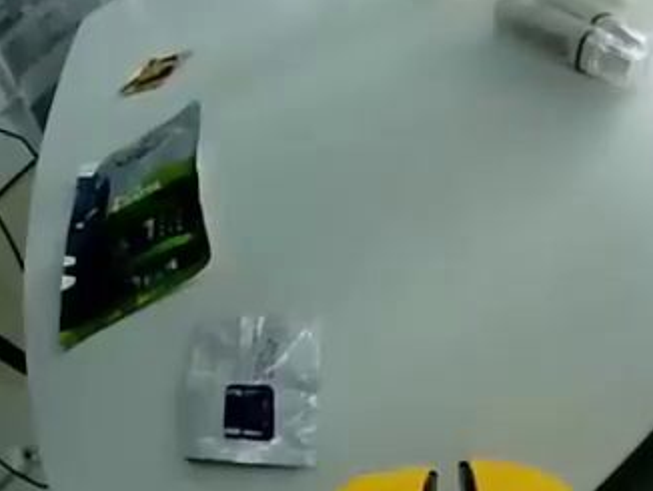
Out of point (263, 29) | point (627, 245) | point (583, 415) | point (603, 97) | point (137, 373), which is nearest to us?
point (583, 415)

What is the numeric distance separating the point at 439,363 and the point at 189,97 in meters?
0.286

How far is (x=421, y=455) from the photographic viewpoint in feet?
0.439

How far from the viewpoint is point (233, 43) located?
1.211 feet

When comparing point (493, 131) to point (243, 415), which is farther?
point (493, 131)

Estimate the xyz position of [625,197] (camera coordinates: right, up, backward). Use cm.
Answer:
(14.3, 2.6, -16.9)

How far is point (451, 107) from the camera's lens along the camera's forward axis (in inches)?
9.25

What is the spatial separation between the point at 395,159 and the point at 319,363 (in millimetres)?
113

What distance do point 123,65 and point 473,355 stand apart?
49.3cm

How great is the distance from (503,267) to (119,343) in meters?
0.192

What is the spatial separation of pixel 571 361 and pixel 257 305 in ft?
0.439

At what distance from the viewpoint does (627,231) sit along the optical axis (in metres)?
0.158

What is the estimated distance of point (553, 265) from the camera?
160 mm

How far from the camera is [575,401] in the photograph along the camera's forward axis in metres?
0.127

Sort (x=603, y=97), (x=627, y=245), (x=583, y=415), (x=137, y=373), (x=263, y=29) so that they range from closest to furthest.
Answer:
1. (x=583, y=415)
2. (x=627, y=245)
3. (x=137, y=373)
4. (x=603, y=97)
5. (x=263, y=29)

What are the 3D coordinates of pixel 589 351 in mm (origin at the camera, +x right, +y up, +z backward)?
(98, -41, -135)

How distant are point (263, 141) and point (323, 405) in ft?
0.540

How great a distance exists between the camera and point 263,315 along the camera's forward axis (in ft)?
0.604

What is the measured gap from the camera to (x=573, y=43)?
0.223 m

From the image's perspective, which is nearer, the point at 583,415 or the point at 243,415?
the point at 583,415

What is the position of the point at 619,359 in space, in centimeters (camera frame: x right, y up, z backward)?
(10.9, -4.4, -12.9)

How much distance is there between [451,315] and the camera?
0.527 ft

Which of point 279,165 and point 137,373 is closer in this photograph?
point 137,373
